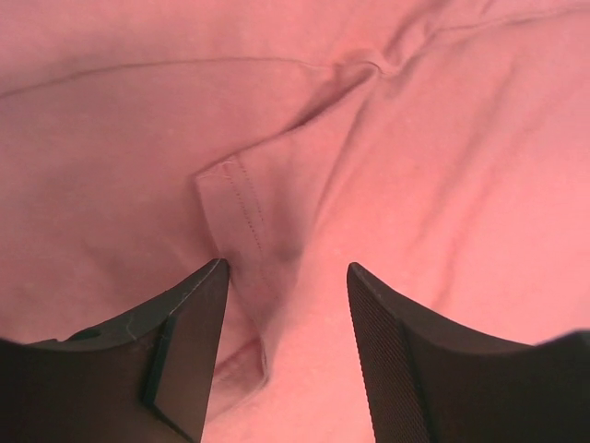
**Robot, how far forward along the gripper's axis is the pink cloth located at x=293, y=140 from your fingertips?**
0.050m

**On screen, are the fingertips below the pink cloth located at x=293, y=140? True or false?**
True

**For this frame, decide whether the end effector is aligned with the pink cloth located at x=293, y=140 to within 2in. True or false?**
True

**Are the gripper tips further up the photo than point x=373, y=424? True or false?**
True

